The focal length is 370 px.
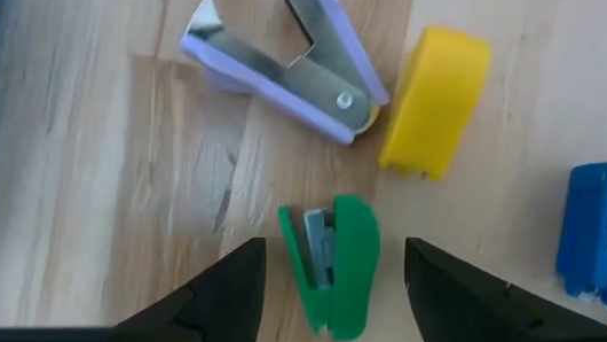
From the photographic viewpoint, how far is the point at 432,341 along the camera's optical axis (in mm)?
86

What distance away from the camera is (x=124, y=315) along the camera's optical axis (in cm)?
11.2

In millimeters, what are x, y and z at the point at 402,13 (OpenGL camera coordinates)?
(31, 49, -118)

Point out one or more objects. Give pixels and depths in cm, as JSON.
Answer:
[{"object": "small green stapler", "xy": [336, 266], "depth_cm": 9.7}]

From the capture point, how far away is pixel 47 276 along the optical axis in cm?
11.3

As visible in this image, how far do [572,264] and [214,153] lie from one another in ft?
0.363

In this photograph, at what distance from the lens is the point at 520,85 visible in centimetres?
11.6

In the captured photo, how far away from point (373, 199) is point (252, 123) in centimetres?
4.4

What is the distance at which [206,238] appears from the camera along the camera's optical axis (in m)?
0.114

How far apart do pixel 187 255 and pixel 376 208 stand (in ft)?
0.197

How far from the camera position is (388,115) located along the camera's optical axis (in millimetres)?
115

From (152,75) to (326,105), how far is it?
5.7cm

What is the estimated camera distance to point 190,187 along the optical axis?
115 millimetres

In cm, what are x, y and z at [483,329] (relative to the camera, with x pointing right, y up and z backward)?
(3.3, -2.9, -6.6)

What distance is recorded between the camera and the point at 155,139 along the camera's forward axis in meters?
0.116
